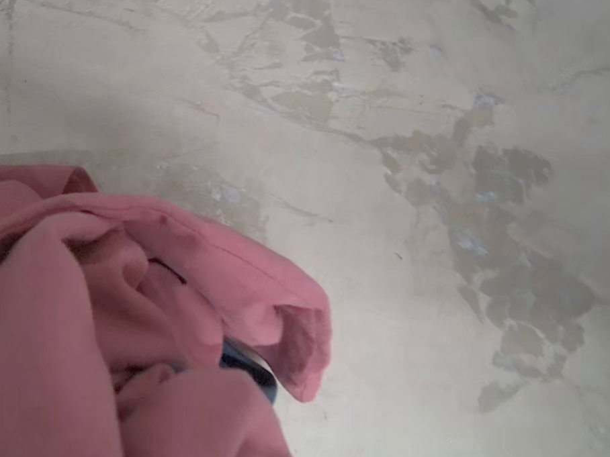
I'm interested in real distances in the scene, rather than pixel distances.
pixel (511, 314)–pixel (399, 232) distance	86 millimetres
real distance pixel (604, 269) to pixel (310, 384)	236 millimetres
depth at pixel (511, 314)	350 millimetres
